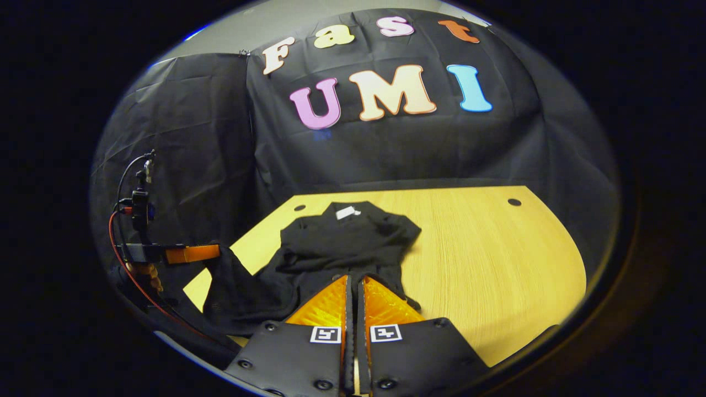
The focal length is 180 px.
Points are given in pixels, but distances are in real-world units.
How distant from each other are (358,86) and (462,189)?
0.681 m

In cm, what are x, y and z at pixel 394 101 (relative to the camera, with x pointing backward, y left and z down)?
(-64.1, -20.0, -57.5)

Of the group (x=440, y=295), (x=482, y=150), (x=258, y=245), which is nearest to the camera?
(x=440, y=295)

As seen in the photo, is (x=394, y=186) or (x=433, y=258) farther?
(x=394, y=186)

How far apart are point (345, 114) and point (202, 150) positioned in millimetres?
762

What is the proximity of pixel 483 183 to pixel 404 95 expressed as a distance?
60.2cm

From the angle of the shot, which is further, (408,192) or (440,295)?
(408,192)

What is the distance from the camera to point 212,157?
712mm

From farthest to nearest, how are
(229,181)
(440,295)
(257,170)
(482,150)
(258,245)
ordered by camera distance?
1. (257,170)
2. (229,181)
3. (482,150)
4. (258,245)
5. (440,295)

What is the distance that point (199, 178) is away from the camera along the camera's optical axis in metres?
0.662

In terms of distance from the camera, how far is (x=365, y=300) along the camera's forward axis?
0.325 ft

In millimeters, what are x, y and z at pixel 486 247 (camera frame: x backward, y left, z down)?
(-293, -285, 74)

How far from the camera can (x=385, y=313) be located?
3.32 inches

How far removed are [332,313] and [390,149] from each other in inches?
33.09

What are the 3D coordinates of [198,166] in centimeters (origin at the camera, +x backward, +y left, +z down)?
(-64.4, 75.7, -28.0)

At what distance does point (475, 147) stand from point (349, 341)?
2.987ft

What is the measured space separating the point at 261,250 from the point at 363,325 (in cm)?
47.4

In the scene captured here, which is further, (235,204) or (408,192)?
(235,204)

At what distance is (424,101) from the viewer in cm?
59.1

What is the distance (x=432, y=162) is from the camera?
0.757 metres

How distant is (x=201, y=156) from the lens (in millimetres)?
644

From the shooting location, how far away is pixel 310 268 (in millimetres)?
333

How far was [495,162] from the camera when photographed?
624 mm
